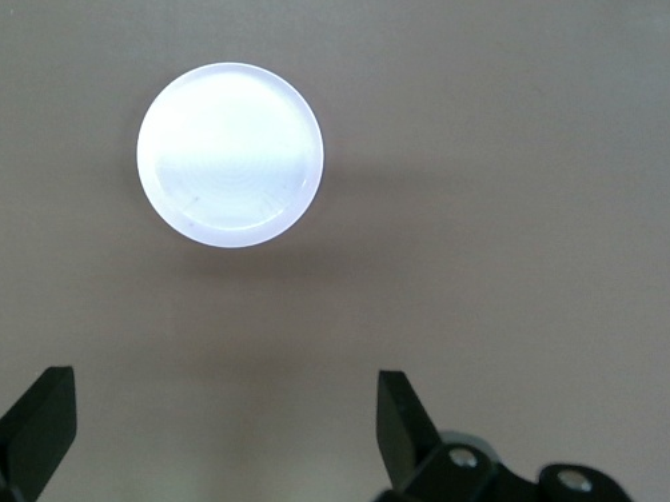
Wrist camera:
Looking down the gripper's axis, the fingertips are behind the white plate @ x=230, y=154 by 36.2cm.
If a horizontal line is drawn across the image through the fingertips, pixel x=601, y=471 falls below it.
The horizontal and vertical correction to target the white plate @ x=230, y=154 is 2.0cm left and 5.8cm up.
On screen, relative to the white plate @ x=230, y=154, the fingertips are lower.
